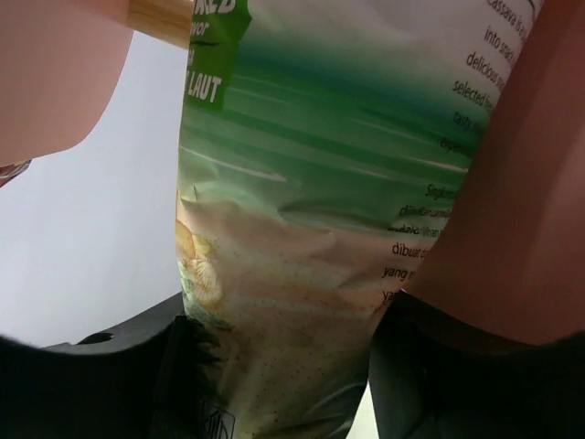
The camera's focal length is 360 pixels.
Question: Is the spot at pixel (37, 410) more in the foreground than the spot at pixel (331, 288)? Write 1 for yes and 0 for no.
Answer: 1

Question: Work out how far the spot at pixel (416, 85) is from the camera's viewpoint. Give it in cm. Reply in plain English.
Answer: The camera is separated from the spot at pixel (416, 85) by 6.1 cm.

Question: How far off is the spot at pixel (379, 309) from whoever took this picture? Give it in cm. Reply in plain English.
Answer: The spot at pixel (379, 309) has a depth from the camera of 8.0 cm.

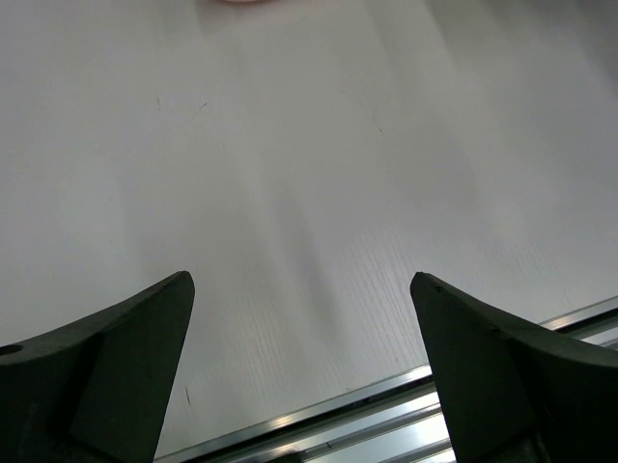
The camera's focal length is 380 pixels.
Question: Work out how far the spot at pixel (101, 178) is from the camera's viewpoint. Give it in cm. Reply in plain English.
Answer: The camera is separated from the spot at pixel (101, 178) by 35.9 cm.

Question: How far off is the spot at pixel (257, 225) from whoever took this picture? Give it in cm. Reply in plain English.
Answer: The spot at pixel (257, 225) has a depth from the camera of 34.8 cm.

